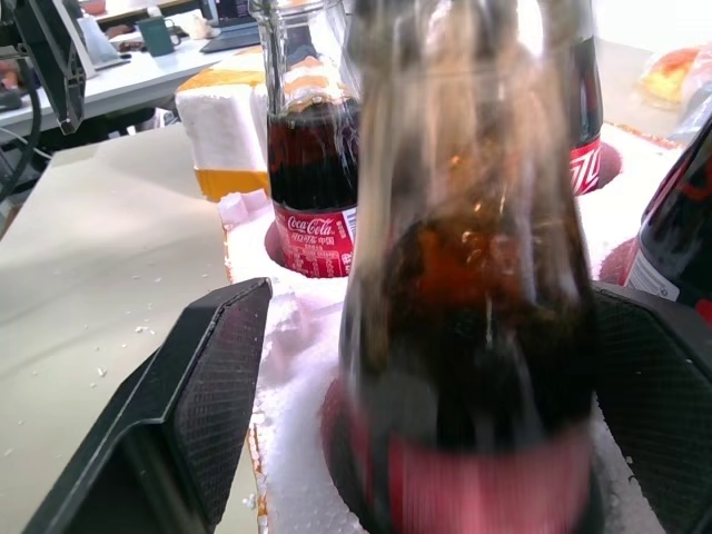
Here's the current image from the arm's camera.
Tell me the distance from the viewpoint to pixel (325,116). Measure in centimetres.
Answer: Depth: 13.7 cm.
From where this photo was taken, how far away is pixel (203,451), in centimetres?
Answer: 6.3 cm or so.
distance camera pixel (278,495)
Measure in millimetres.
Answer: The depth is 93 mm.
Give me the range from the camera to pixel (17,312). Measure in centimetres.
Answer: 31.4 cm or so.
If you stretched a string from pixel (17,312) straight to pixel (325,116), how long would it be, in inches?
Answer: Close to 11.9 in.
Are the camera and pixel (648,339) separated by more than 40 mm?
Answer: Yes.
